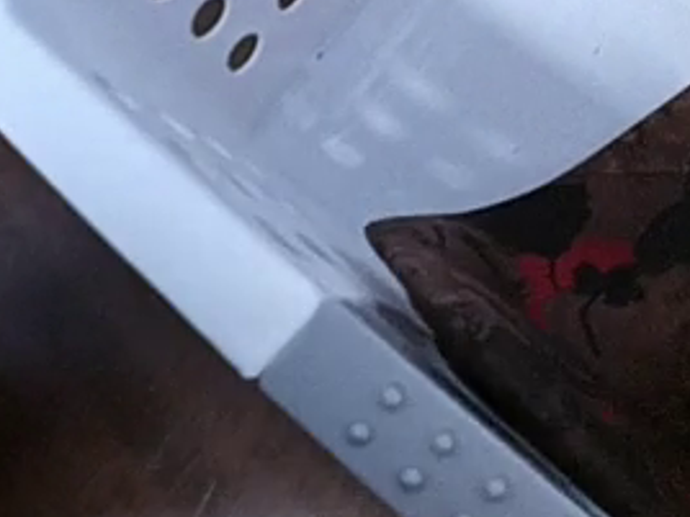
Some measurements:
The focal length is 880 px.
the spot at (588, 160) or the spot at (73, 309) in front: the spot at (588, 160)
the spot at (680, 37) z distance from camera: 16 cm
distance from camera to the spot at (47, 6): 11 cm
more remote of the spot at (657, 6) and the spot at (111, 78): the spot at (657, 6)
